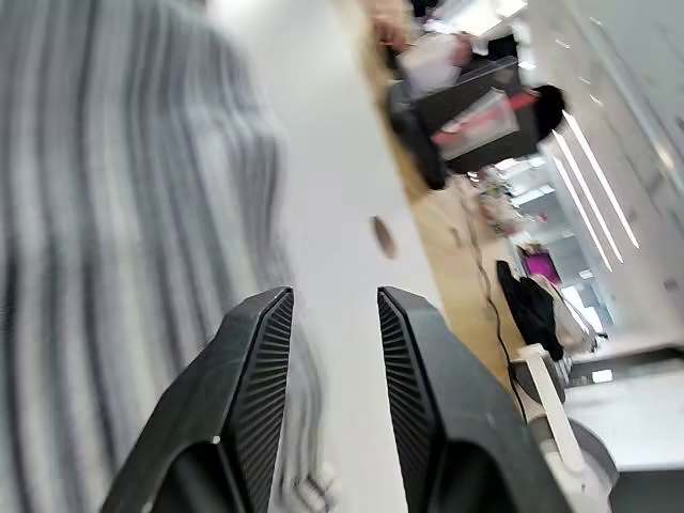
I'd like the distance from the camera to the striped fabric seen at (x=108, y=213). 112 mm
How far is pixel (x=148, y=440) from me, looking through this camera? 54 mm
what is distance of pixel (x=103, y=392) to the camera 93 mm
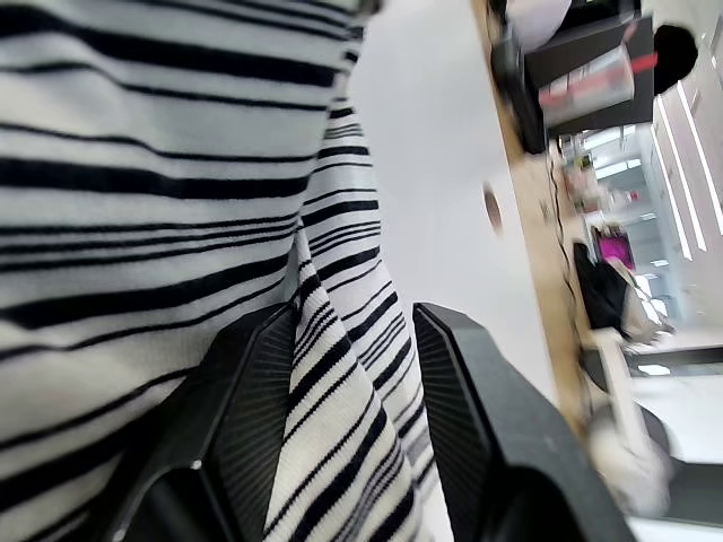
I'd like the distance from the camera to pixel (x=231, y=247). 86 mm
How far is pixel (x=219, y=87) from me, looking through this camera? 81 mm
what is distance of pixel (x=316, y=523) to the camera 87 mm
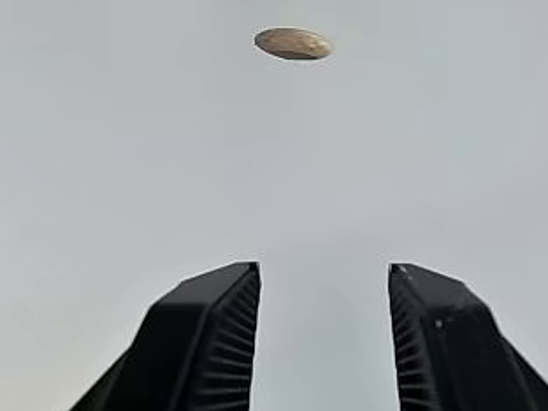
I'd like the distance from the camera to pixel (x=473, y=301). 70 mm
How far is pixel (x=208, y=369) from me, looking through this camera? 67 mm
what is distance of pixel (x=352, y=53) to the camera 327 mm
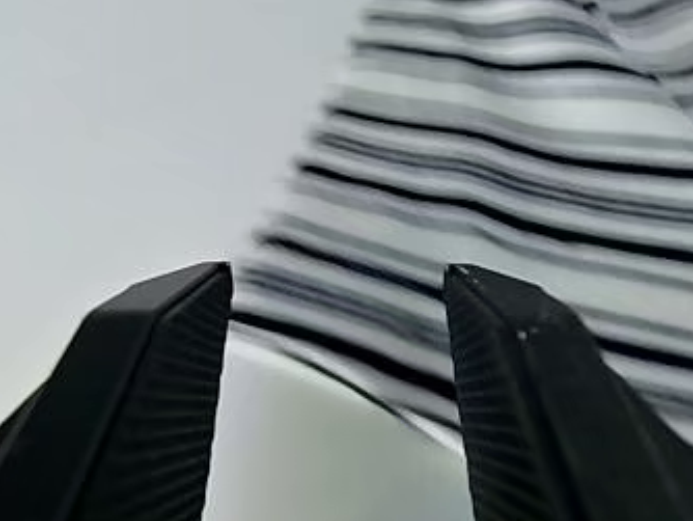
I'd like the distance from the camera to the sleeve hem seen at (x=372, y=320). 125 mm
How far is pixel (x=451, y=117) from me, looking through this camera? 151 mm
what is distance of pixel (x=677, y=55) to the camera 162 mm
